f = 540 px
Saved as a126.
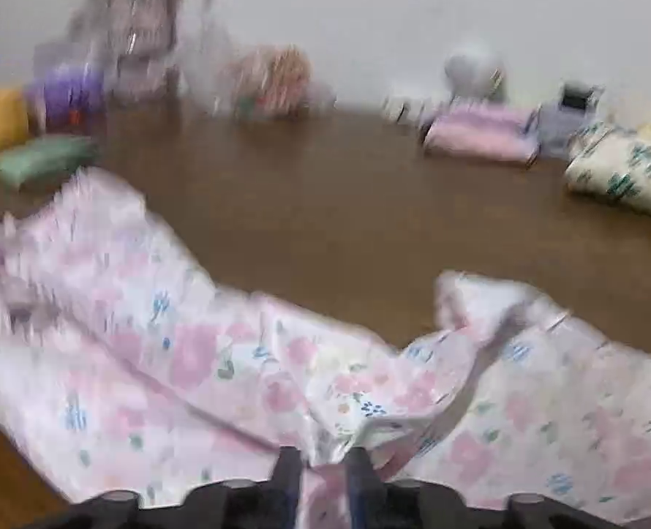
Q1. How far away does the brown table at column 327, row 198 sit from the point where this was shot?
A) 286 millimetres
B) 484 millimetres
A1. B) 484 millimetres

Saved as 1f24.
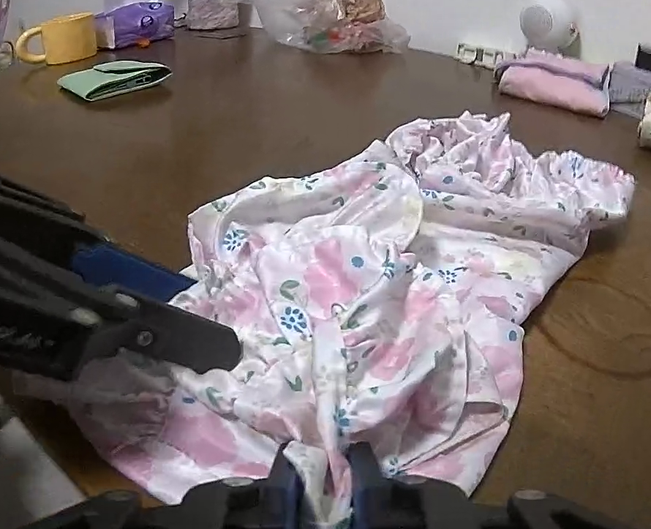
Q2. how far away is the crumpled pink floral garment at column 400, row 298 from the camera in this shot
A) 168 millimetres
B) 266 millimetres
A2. A) 168 millimetres

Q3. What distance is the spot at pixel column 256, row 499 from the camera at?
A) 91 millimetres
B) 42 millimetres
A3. A) 91 millimetres

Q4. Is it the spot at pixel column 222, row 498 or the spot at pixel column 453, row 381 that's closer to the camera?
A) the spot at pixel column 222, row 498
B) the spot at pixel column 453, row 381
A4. A) the spot at pixel column 222, row 498

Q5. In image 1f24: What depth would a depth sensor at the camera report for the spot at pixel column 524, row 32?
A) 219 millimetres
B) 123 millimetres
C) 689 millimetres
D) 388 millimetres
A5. C) 689 millimetres

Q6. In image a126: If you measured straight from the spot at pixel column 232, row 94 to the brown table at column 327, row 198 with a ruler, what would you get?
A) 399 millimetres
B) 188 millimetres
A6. A) 399 millimetres

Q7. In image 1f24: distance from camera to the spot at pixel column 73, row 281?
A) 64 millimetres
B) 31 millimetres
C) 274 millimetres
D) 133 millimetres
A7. D) 133 millimetres

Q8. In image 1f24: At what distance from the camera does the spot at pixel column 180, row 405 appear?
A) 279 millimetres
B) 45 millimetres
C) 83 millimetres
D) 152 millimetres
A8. D) 152 millimetres

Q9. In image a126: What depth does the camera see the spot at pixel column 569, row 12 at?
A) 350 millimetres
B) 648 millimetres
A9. B) 648 millimetres

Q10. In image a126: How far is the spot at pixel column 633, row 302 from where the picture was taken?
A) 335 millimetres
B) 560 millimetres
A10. A) 335 millimetres

